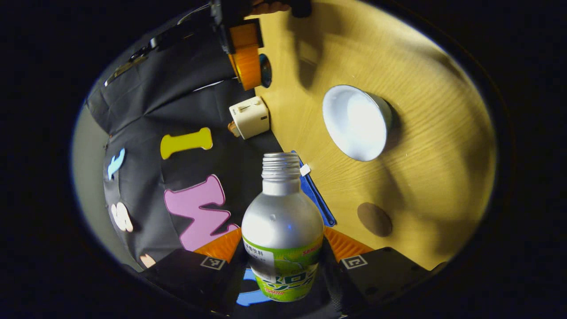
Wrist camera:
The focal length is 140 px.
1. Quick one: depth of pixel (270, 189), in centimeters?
9.0
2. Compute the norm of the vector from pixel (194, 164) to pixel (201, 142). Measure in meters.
0.123
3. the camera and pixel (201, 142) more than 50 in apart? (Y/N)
N
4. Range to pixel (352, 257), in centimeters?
6.1
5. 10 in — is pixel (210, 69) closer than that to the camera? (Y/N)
N
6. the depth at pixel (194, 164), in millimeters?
585
